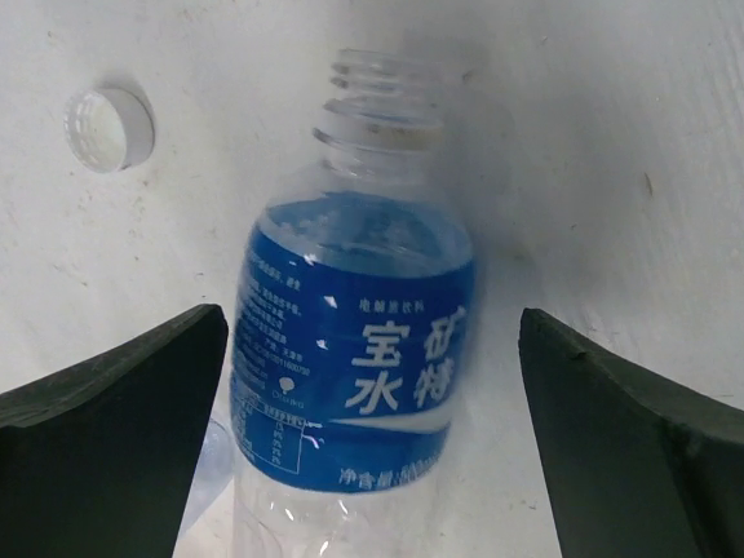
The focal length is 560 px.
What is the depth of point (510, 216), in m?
0.169
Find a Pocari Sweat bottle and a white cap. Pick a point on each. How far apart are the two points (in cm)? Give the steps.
Pocari Sweat bottle: at (357, 273), depth ≈ 12.6 cm
White cap: at (109, 124), depth ≈ 20.5 cm
Difference in the image plane ≈ 10.9 cm
Depth difference = 20.5 - 12.6 = 7.9 cm
Distance = √(difference in the image plane² + depth difference²) = √(10.9² + 7.9²) = 13.5 cm
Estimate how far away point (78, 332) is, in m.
0.265
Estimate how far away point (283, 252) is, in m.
0.128
